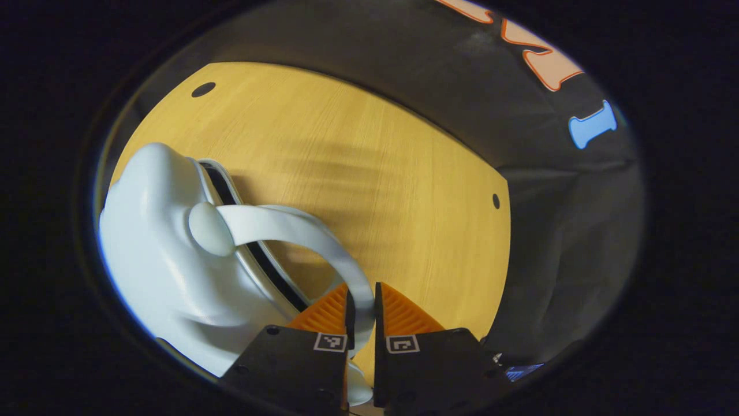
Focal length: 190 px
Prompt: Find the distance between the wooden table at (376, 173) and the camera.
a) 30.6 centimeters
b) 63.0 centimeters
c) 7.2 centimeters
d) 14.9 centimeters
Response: a) 30.6 centimeters

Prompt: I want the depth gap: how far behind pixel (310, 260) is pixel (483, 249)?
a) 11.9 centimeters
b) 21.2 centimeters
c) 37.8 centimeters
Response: b) 21.2 centimeters

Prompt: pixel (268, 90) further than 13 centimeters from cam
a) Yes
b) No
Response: a) Yes

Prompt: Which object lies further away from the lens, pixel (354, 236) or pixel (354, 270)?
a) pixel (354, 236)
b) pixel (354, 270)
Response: a) pixel (354, 236)

